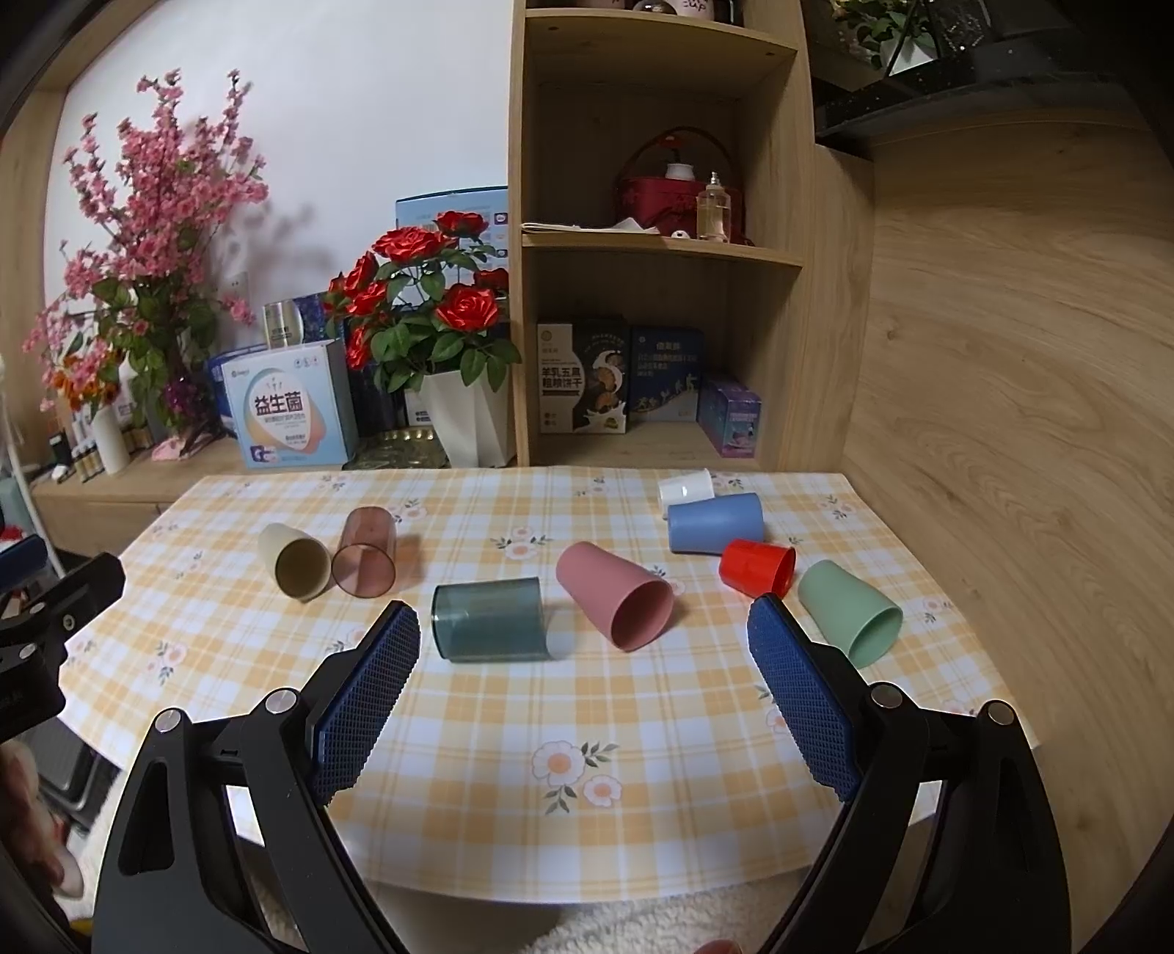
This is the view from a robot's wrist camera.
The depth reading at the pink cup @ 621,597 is 357 mm.
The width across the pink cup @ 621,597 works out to 63 mm.
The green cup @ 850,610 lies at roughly 342 mm from the camera.
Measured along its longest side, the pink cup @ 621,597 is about 118 mm.
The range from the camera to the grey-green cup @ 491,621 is 346 mm.
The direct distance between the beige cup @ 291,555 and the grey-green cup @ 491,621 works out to 265 mm.
